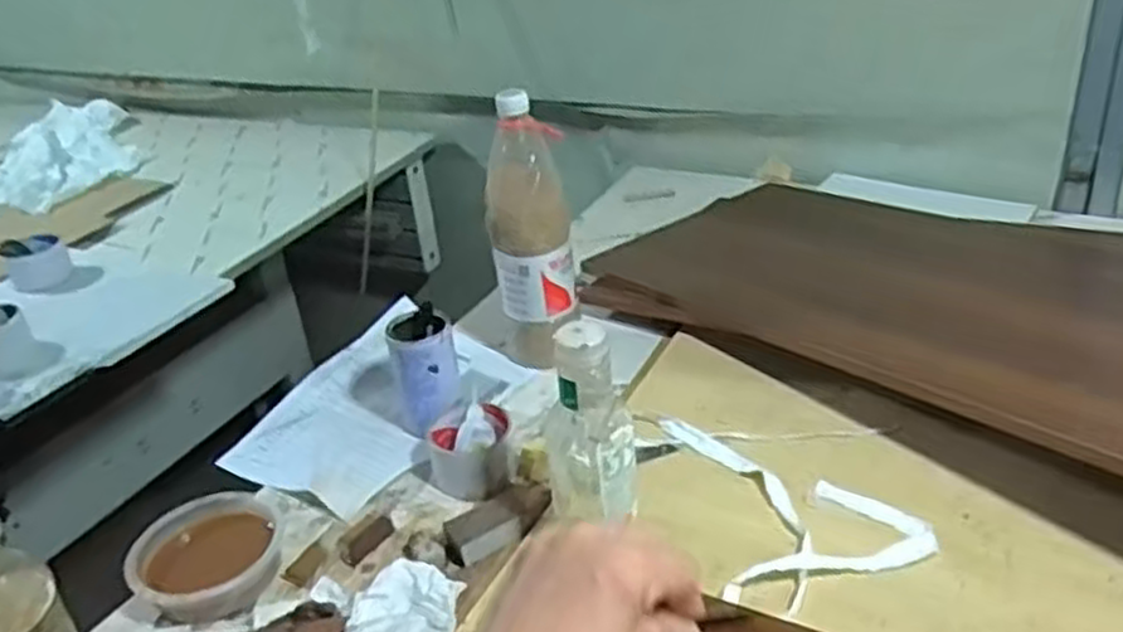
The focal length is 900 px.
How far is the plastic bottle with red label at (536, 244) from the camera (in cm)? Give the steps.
Edges: (512, 87), (545, 367)
True size ≈ 30.4 cm
Apparent size = √((545 − 512)² + (367 − 87)²) = 282 px
Distance from the camera = focal length × true size ÷ apparent size = 900 × 30.4 ÷ 282 = 97.0 cm
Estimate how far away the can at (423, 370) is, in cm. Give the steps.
Edges: (397, 316), (423, 437)
True size ≈ 12.8 cm
Apparent size = √((423 − 397)² + (437 − 316)²) = 124 px
Distance from the camera = focal length × true size ÷ apparent size = 900 × 12.8 ÷ 124 = 92.9 cm
